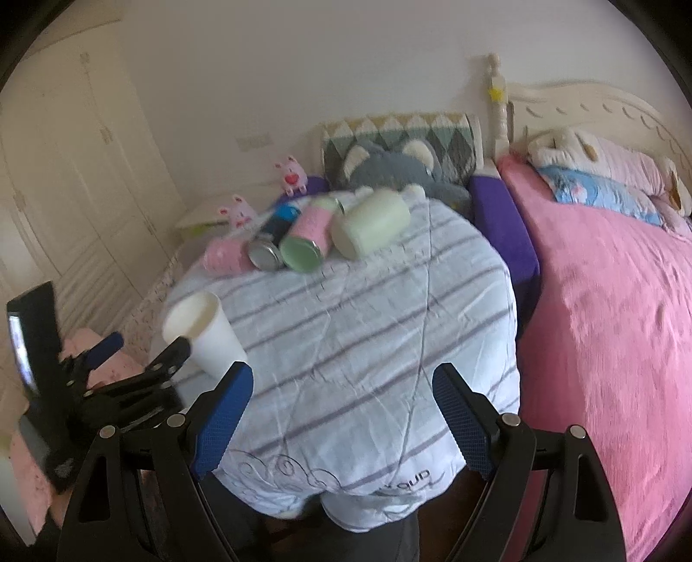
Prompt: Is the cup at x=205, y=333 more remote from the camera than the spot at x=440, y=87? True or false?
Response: False.

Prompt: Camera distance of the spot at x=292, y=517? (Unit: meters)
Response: 0.313 m.

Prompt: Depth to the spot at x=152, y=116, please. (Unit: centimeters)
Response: 128.3 cm.

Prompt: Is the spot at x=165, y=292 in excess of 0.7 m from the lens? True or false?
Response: True.

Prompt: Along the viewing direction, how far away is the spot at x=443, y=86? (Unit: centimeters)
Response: 82.9 cm.

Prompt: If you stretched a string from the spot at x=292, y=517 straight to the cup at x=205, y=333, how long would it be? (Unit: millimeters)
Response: 337 mm.

